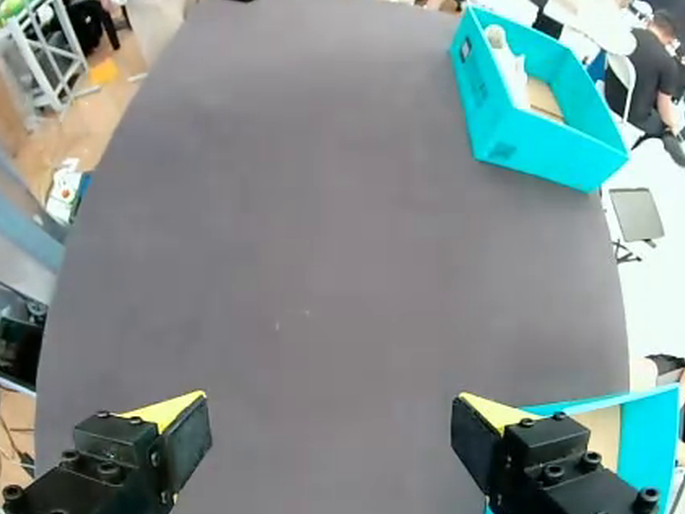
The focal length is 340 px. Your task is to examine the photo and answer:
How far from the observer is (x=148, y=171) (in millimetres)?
464

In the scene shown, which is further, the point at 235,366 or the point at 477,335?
the point at 477,335

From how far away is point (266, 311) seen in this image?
0.411m

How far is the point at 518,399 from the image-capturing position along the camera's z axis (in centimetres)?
40.8

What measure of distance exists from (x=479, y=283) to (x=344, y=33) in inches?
24.01

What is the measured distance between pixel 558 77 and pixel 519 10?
1989 mm

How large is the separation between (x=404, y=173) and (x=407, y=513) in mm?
486

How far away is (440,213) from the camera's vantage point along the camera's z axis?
0.499 metres

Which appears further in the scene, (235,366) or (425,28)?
(425,28)

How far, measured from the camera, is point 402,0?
82.91 inches

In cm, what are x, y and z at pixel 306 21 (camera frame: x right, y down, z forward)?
(-7.9, -55.4, 66.5)

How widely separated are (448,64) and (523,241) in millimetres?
443

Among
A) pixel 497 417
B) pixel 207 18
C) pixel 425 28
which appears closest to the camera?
pixel 497 417

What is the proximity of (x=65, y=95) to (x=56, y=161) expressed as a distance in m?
0.554

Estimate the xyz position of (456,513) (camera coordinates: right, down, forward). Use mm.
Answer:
(154, 334, 339)

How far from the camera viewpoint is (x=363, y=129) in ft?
1.781

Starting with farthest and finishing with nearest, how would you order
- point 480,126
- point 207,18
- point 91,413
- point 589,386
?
point 207,18 > point 480,126 > point 589,386 > point 91,413

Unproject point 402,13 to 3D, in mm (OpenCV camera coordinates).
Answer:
(164, -654, 740)

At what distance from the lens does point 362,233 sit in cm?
46.9

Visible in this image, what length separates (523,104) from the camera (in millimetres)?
534

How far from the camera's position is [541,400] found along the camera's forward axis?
41.1cm

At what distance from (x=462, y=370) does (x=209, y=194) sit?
427 millimetres

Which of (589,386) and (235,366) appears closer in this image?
(235,366)
